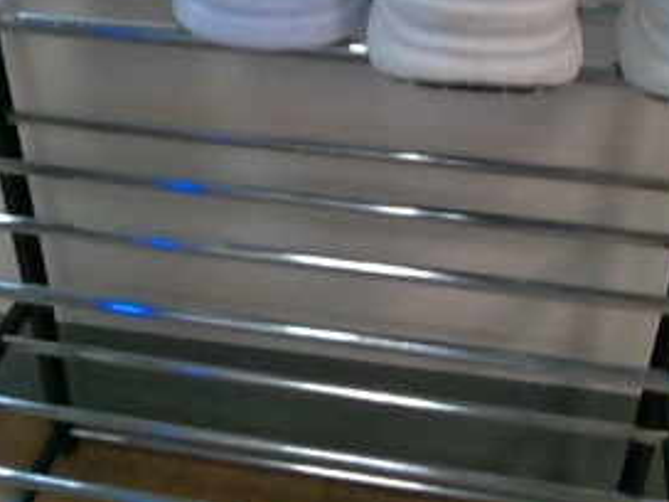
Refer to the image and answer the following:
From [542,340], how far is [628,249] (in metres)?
0.107

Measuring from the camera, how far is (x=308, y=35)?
0.376 m

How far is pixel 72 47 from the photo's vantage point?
60.0cm

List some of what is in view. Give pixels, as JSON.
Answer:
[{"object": "shoe rack", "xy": [335, 338]}]

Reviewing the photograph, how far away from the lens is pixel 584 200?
2.033ft

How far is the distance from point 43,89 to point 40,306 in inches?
7.24

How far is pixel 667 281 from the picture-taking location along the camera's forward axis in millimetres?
646

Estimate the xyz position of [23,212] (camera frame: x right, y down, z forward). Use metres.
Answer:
(-0.215, -0.027, 0.673)

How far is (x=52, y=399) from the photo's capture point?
0.804 metres

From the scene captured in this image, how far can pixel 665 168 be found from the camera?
0.587 meters

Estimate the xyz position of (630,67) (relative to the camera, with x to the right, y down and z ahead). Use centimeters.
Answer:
(10.5, -6.5, 34.6)

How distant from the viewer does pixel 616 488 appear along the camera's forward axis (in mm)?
794

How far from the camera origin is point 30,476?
770mm

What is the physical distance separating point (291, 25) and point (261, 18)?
1.2cm
